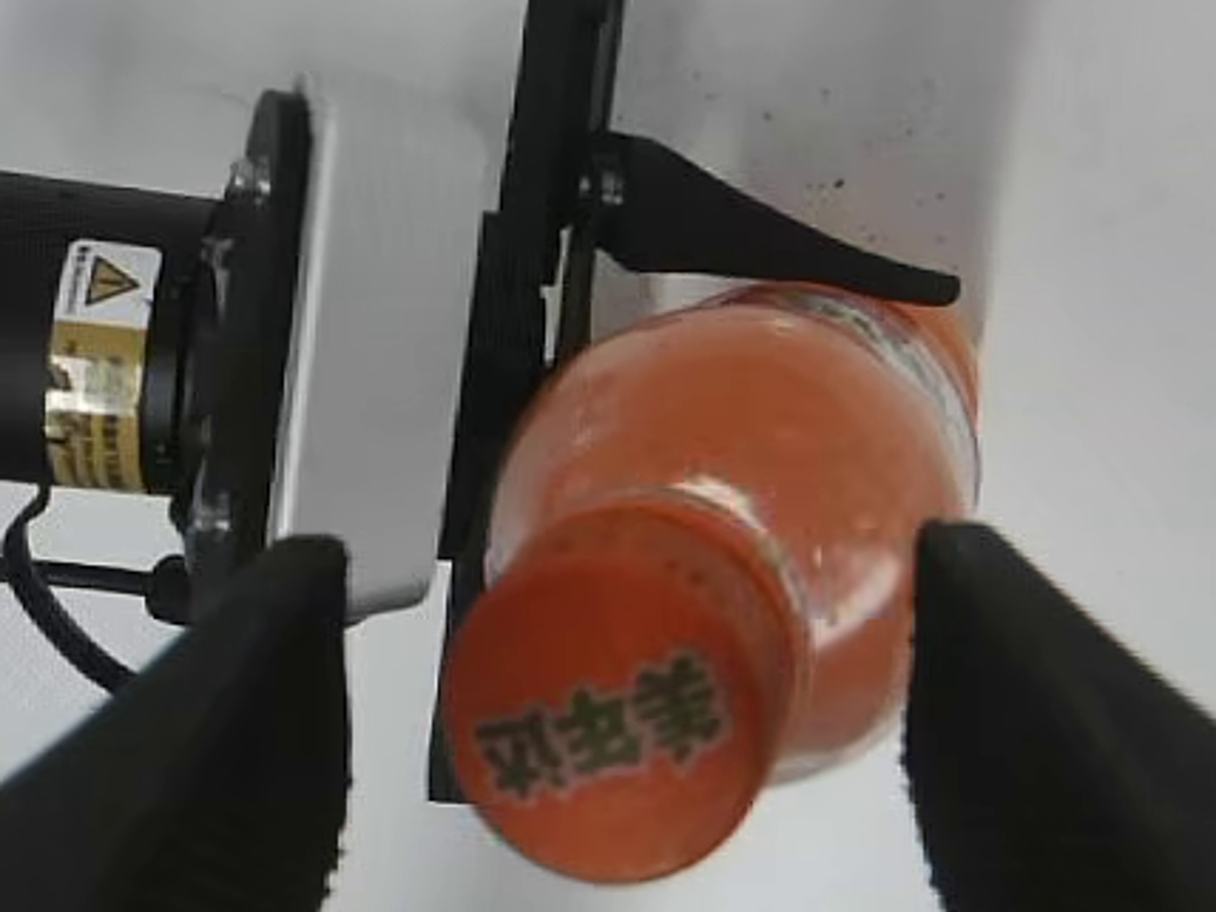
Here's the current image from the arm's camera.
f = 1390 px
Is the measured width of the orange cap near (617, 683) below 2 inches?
yes
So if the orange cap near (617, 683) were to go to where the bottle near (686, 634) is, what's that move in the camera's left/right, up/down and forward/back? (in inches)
right 0.2 / up 0.2 / forward 0.0
